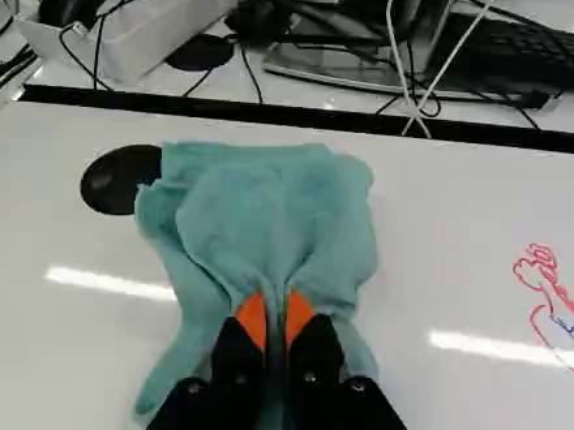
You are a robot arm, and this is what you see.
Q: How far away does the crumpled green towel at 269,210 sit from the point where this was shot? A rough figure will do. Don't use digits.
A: Twenty-five centimetres
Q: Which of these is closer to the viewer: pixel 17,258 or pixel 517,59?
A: Pixel 17,258
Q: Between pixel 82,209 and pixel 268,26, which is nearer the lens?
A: Pixel 82,209
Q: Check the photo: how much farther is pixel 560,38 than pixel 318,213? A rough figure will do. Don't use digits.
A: Seventeen centimetres
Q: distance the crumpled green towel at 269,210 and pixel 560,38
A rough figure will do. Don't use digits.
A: Forty-four centimetres
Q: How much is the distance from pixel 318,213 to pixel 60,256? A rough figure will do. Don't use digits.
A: Twenty centimetres
